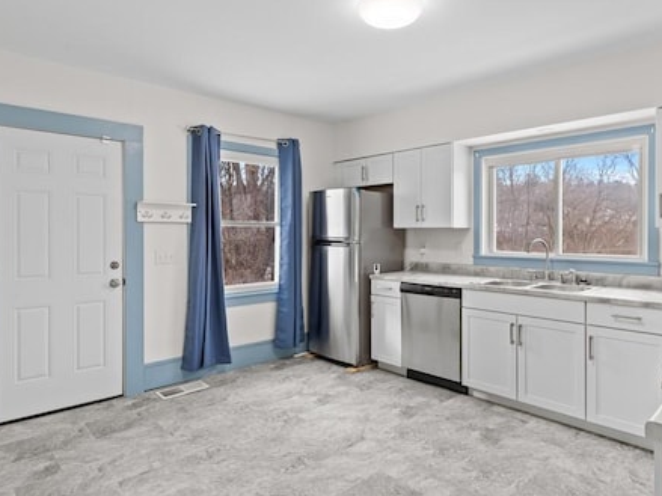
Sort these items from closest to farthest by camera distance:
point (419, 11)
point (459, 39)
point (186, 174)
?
point (419, 11), point (459, 39), point (186, 174)

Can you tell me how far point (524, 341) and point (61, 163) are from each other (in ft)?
11.6

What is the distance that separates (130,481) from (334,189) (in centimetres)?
322

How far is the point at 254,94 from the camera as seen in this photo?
4159 millimetres

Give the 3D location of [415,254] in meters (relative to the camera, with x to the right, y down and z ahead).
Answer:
(0.87, 0.06, 4.84)

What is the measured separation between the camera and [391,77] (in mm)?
3726

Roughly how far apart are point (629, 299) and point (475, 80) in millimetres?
2017

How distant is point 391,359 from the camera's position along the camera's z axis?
430 cm

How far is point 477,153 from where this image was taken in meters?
4.29

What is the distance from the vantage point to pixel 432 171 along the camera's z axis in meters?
4.31

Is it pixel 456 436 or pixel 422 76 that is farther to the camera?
pixel 422 76

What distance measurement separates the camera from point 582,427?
302 cm

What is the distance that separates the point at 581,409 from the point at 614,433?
22 centimetres

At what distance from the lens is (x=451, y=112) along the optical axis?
4196 millimetres

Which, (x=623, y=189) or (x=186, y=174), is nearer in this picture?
(x=623, y=189)

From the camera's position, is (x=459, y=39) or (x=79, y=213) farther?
(x=79, y=213)

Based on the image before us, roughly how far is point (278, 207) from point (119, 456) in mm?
2660

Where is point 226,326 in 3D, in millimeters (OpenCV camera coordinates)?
(-918, 696, 4307)

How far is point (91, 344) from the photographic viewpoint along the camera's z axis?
3.69 metres

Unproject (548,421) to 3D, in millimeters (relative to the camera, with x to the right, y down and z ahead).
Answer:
(1470, 1170, 3176)

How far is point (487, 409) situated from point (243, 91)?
319 cm

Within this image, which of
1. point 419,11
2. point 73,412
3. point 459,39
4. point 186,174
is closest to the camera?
point 419,11

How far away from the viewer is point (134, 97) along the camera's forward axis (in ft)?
12.7
